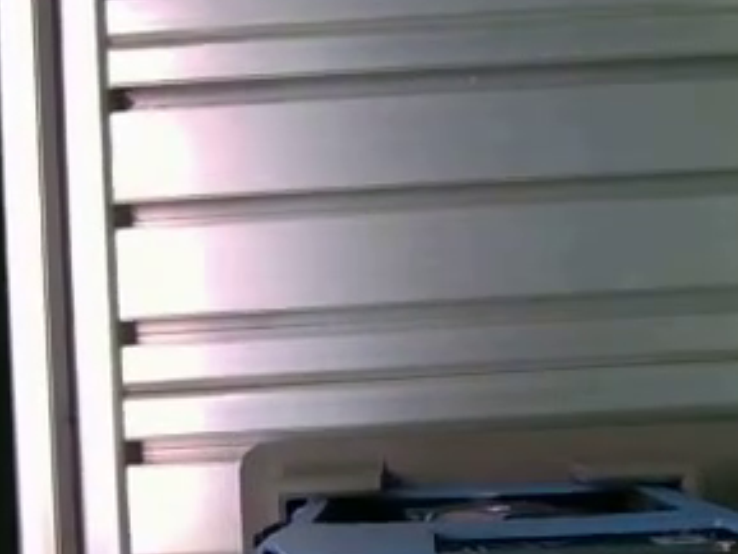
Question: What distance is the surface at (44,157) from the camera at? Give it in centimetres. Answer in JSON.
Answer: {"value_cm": 35.1}

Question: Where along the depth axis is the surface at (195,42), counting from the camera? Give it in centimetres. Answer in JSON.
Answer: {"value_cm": 35.2}

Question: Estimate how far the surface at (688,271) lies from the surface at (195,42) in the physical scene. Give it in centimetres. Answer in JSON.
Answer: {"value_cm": 18.4}

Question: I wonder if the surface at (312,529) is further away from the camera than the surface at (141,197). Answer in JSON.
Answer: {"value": false}

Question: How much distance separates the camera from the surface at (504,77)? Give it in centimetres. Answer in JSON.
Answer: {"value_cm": 34.6}

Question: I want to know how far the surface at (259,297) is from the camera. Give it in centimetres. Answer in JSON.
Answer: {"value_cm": 34.2}

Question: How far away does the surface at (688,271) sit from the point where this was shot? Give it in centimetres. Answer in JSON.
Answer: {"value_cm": 33.7}

